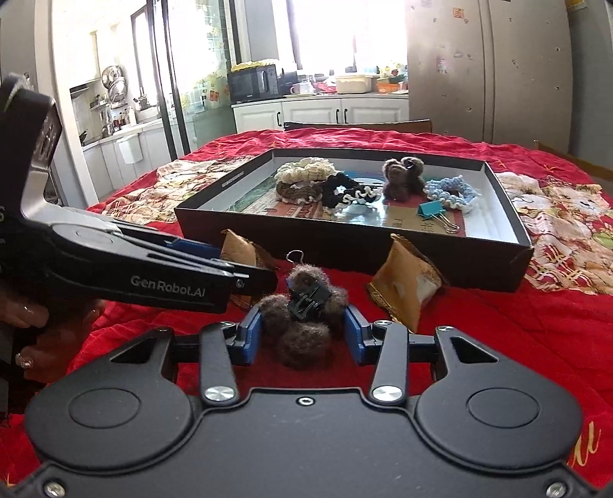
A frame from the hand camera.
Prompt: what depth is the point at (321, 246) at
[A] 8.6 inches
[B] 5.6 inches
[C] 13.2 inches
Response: [A] 8.6 inches

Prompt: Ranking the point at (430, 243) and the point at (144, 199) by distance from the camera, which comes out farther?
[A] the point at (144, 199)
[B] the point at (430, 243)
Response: [A] the point at (144, 199)

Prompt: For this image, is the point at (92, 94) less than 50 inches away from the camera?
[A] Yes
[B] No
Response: [B] No

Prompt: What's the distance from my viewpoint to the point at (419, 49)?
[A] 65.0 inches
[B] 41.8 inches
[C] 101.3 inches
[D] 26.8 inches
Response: [B] 41.8 inches

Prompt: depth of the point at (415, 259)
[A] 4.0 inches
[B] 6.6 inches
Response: [B] 6.6 inches

